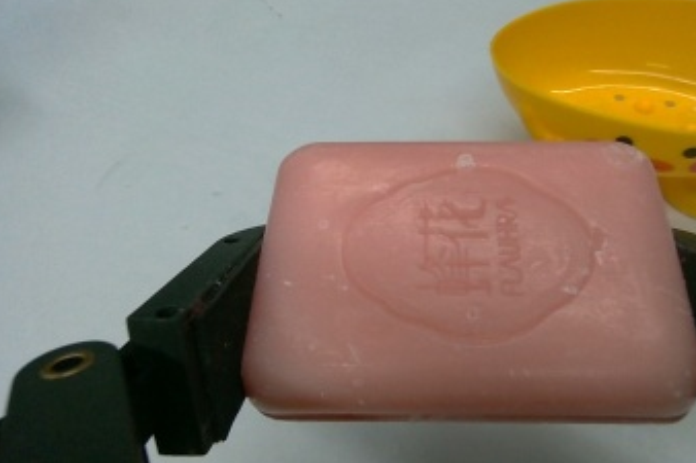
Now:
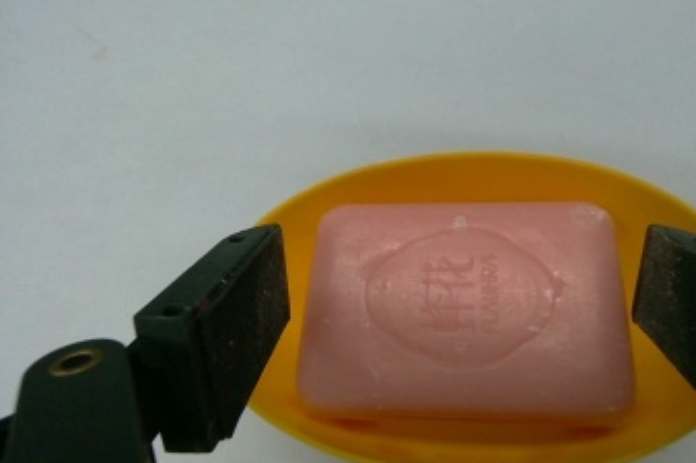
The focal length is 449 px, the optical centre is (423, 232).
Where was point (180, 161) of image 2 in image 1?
[417, 38]
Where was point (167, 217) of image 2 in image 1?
[404, 66]
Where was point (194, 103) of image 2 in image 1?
[431, 9]
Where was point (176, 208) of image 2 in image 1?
[410, 63]
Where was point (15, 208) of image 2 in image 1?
[295, 48]
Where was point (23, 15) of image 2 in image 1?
out of view
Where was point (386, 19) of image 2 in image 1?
out of view
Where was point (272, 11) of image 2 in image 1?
out of view
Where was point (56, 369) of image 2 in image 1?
on the gripper
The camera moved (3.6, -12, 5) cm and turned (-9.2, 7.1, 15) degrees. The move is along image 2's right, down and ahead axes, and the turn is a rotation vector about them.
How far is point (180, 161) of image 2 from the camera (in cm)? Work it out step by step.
In image 1: (417, 38)
Lens distortion: small
With the camera's turn undone = (417, 38) rotated by (9.2, -7.1, -15) degrees = (293, -41)
Parallax in y = -41 - 161 = -202 px
Pixels from centre = -41 - 232 = -273 px
Depth = (focal length · move down - pixels from centre · move ahead) / parallax = (449 · (-12) - (-273) · 5) / (-202) = (-5388 - (-1365)) / (-202) = -4023 / (-202) = 19.9 cm
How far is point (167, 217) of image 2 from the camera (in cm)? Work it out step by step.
In image 1: (404, 66)
Lens distortion: small
With the camera's turn undone = (404, 66) rotated by (9.2, -7.1, -15) degrees = (288, -6)
Parallax in y = -6 - 217 = -223 px
Pixels from centre = -6 - 232 = -238 px
Depth = (focal length · move down - pixels from centre · move ahead) / parallax = (449 · (-12) - (-238) · 5) / (-223) = (-5388 - (-1190)) / (-223) = -4198 / (-223) = 18.8 cm
